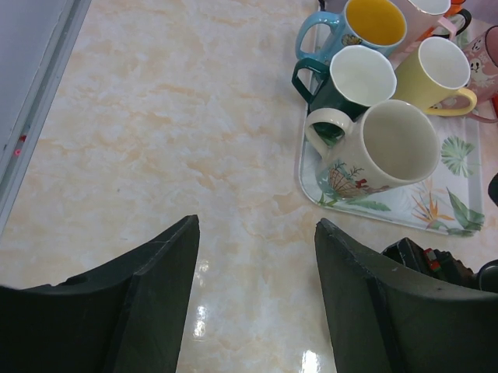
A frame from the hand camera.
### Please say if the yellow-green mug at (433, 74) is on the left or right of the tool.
right

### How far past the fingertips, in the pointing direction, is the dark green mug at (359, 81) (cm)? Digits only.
25.9

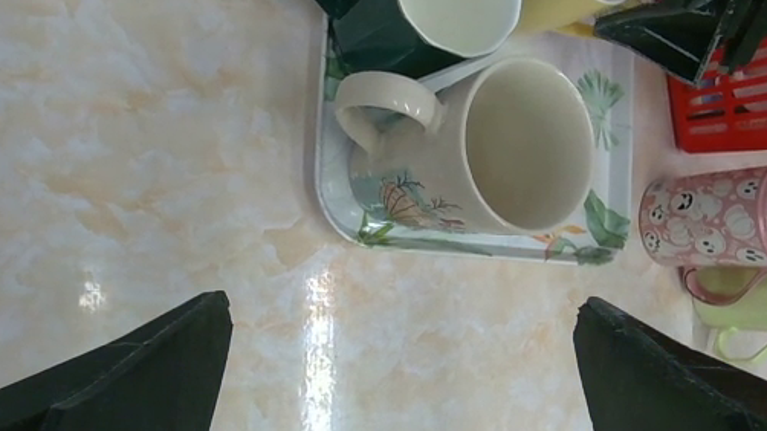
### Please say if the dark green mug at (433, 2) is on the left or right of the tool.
right

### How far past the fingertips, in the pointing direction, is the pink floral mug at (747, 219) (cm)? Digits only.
24.4

